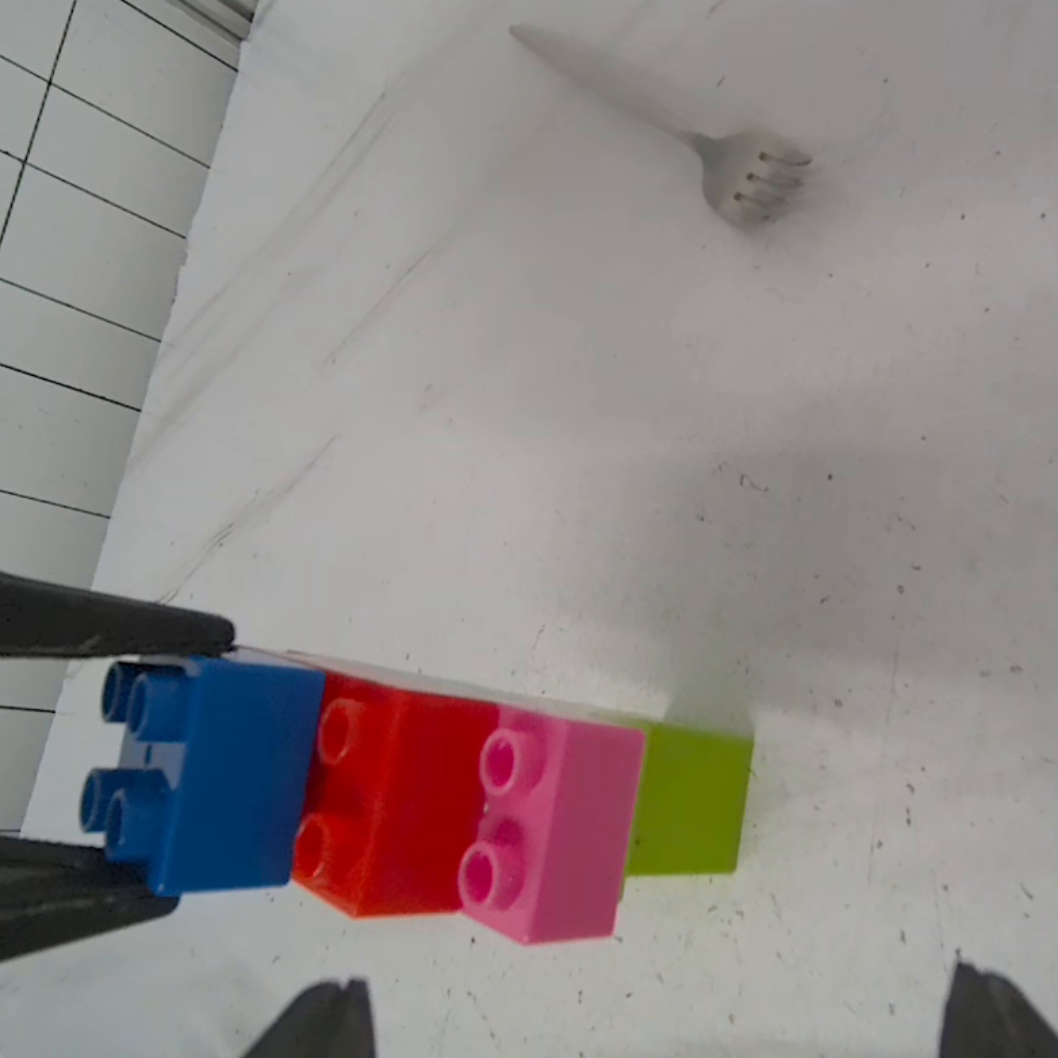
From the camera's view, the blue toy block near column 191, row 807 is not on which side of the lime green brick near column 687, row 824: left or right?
Right.
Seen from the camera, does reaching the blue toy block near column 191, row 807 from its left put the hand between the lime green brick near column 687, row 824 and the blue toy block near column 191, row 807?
No.
